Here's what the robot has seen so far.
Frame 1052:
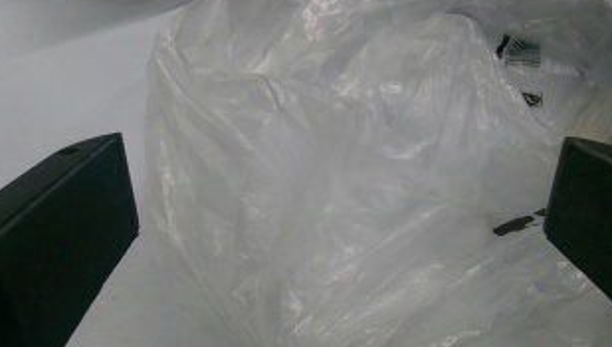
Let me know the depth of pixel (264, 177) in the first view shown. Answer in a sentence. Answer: The camera's distance to pixel (264, 177) in the first view shown comes out to 0.139m.
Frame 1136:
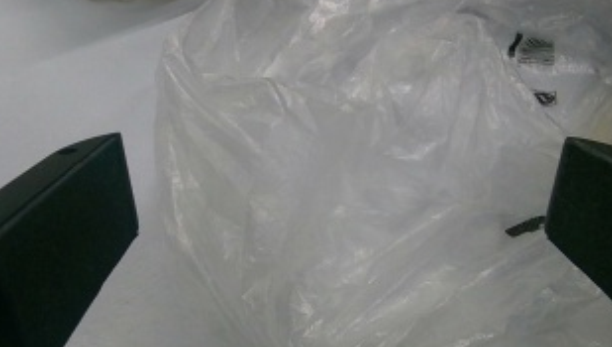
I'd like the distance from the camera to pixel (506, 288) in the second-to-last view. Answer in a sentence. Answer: The camera sees pixel (506, 288) in the second-to-last view at a depth of 0.173m.
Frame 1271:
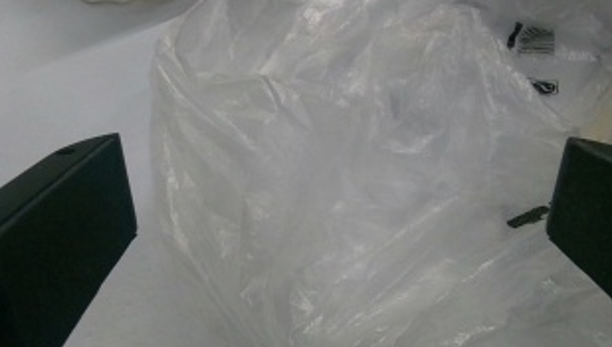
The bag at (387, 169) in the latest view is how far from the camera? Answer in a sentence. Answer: Relative to the camera, the bag at (387, 169) in the latest view sits at a depth of 0.197m.
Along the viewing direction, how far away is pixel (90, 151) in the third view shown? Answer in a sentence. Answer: Pixel (90, 151) in the third view shown appears at a camera distance of 0.081m.
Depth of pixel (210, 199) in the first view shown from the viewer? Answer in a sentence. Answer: Pixel (210, 199) in the first view shown has a depth from the camera of 0.138m.
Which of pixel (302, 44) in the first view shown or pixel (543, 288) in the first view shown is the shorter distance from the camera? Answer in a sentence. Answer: From the camera's viewpoint, the closer of pixel (302, 44) in the first view shown and pixel (543, 288) in the first view shown is pixel (543, 288) in the first view shown.
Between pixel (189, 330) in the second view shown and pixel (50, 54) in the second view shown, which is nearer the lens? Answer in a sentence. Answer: Of pixel (50, 54) in the second view shown and pixel (189, 330) in the second view shown, nearest the camera position is pixel (189, 330) in the second view shown.
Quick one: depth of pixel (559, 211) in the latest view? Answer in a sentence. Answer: Seen from the camera, pixel (559, 211) in the latest view lies at a depth of 0.090m.
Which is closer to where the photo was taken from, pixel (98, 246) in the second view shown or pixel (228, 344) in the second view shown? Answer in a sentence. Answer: In the comparison between pixel (98, 246) in the second view shown and pixel (228, 344) in the second view shown, the closer to the camera is pixel (98, 246) in the second view shown.
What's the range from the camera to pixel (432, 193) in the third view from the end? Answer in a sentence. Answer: The z-distance from the camera to pixel (432, 193) in the third view from the end is 0.197m.
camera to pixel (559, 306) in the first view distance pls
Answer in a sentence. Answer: The z-distance from the camera to pixel (559, 306) in the first view is 0.165m.
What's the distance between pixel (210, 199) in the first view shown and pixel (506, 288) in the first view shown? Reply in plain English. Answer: Straight-line distance, pixel (210, 199) in the first view shown to pixel (506, 288) in the first view shown: 0.122m.
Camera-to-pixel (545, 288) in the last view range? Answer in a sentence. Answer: The camera sees pixel (545, 288) in the last view at a depth of 0.166m.
